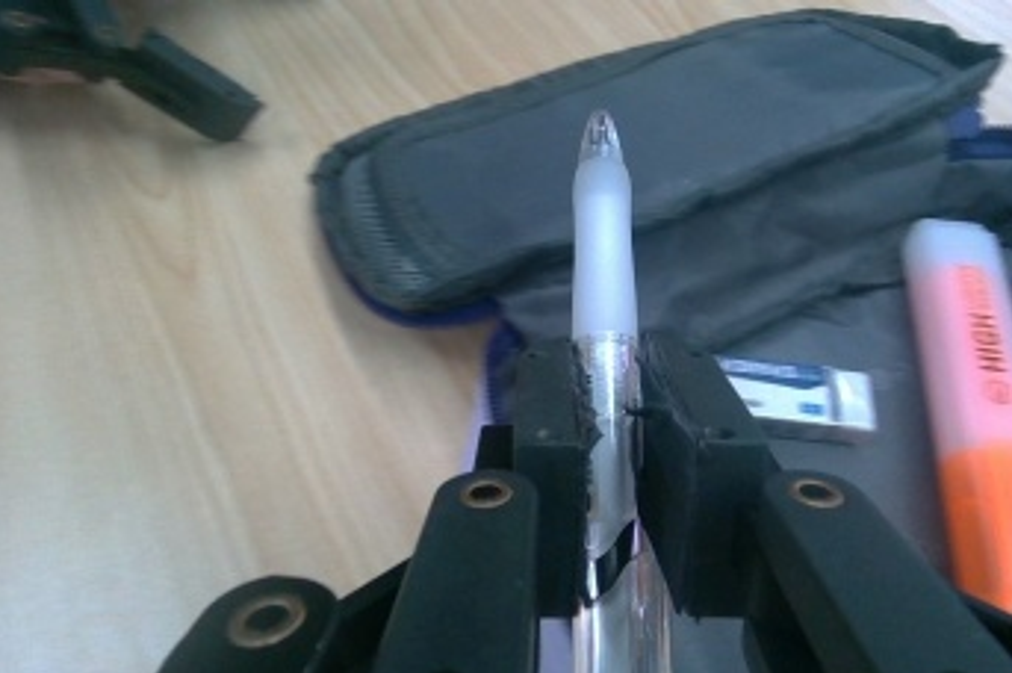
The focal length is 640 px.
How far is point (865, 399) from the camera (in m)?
0.170
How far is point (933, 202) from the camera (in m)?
0.208
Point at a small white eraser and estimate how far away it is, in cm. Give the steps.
Position in the image: (798, 399)
Edge pixels: (792, 433), (799, 368)
Size in pixels = √((799 - 792)² + (433 - 368)²) = 65 px
True size ≈ 1.7 cm
Distance = focal length · true size / size in pixels = 640 · 1.7 / 65 = 16.7 cm
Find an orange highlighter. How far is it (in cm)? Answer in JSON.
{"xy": [986, 423], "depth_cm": 15.7}
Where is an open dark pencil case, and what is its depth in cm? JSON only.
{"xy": [727, 163], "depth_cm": 18.8}
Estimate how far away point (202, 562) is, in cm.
16.0
